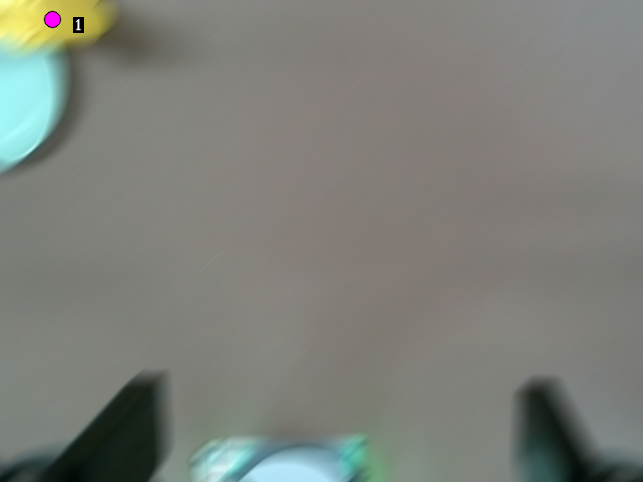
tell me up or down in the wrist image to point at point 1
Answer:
Move up in the image.
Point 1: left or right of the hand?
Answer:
Easy: left.
